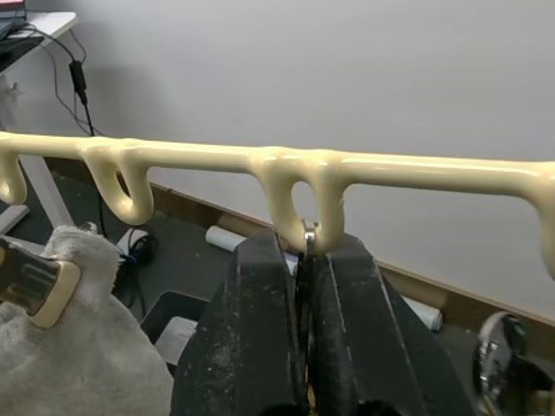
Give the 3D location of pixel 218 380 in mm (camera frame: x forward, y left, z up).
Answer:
(63, 7, -20)

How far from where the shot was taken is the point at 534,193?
0.074m

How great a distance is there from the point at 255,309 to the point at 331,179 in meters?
0.025

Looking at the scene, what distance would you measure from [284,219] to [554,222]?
0.133 ft

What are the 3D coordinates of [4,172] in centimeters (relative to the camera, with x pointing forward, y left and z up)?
(11.6, 6.2, 0.8)

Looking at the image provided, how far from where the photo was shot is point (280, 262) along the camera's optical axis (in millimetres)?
82

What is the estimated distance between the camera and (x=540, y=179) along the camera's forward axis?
7.3cm

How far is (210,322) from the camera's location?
7.3 cm

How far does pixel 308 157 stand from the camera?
85 millimetres

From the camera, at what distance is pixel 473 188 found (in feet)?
0.248

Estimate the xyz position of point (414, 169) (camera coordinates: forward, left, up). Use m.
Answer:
(0.077, -0.020, 0.006)

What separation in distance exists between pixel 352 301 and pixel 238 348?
0.018 m

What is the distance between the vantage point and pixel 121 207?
10.9 cm

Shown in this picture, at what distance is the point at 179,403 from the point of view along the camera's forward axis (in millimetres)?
63

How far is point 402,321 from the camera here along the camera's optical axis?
0.072 meters
